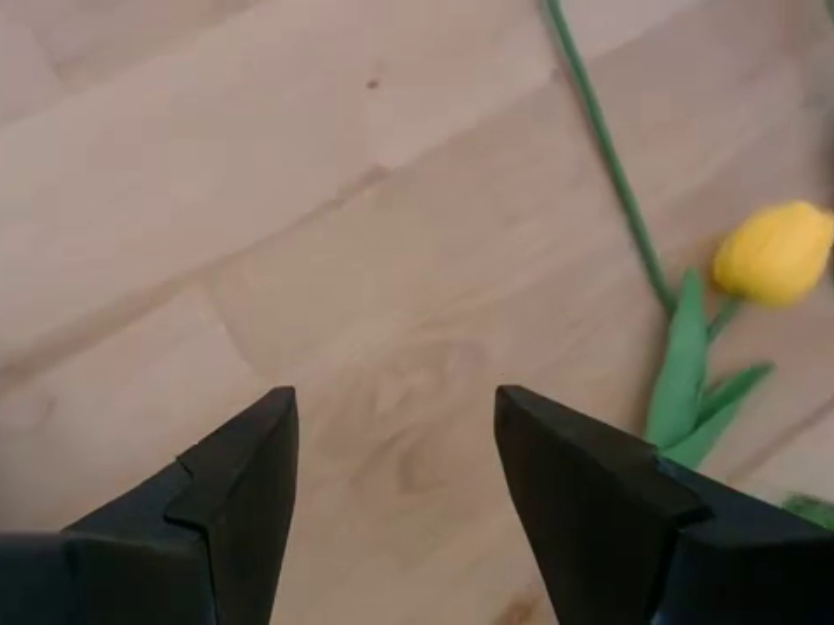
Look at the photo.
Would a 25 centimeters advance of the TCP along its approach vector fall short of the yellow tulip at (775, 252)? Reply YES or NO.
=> NO
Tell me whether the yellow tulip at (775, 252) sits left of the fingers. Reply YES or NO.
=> NO
